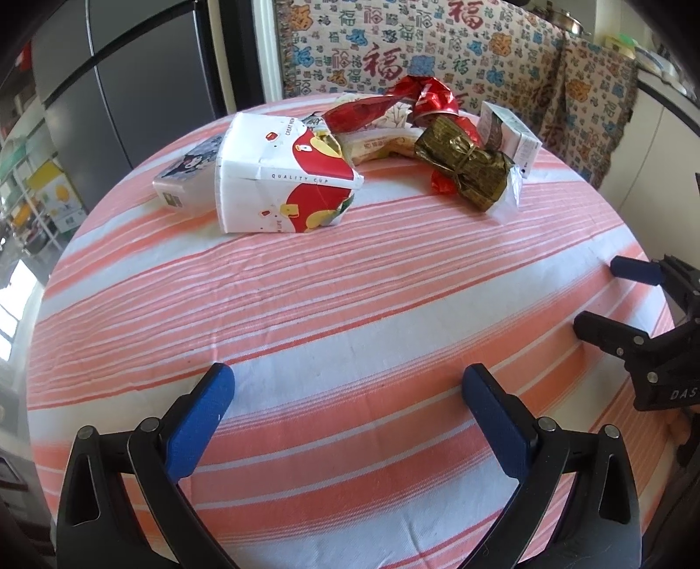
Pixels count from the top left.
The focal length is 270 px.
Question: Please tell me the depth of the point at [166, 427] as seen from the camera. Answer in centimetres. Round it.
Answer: 6 centimetres

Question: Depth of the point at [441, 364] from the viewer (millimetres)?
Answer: 123 millimetres

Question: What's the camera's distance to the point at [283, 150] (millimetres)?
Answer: 139 millimetres

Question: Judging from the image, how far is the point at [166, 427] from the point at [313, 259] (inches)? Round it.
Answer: 5 inches

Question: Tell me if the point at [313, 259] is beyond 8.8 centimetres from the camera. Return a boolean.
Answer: true

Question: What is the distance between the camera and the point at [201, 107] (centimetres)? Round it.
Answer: 63 centimetres

